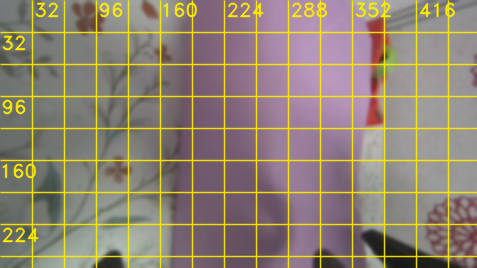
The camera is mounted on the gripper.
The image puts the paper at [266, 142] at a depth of 11.2cm.
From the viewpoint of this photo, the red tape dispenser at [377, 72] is 32.8cm away.
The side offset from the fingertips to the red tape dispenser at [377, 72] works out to 23.1cm right.
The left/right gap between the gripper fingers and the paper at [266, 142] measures 2.3cm right.
